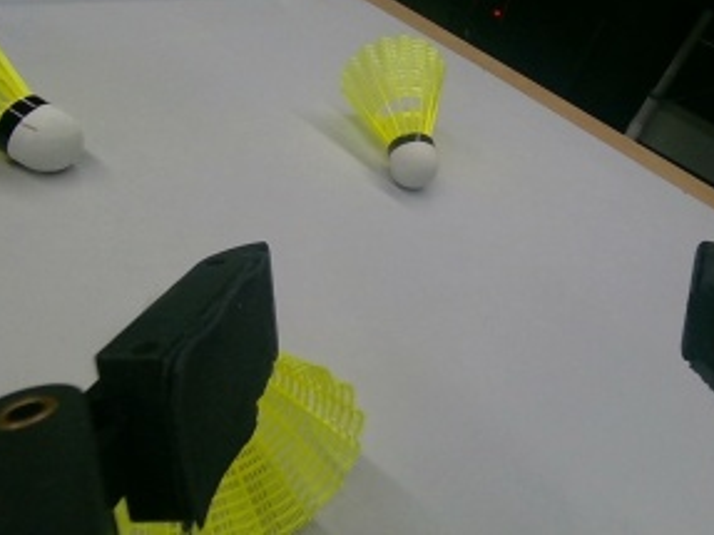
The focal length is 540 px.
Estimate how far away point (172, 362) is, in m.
0.06
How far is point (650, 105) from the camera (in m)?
1.63
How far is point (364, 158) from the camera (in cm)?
31.2
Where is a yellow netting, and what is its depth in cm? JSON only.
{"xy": [284, 479], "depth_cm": 15.4}
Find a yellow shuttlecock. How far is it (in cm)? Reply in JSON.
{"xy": [394, 70], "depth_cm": 29.9}
